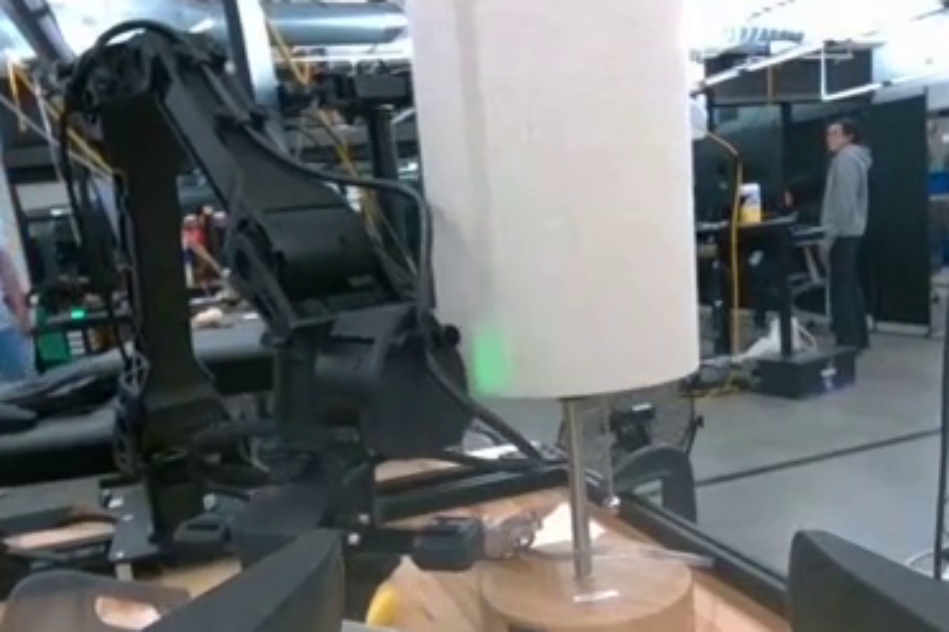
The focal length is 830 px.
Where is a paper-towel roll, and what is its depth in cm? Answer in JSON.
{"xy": [554, 118], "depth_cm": 39.6}
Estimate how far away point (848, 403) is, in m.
4.535
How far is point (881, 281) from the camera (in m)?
4.651
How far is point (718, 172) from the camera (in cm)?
509.9
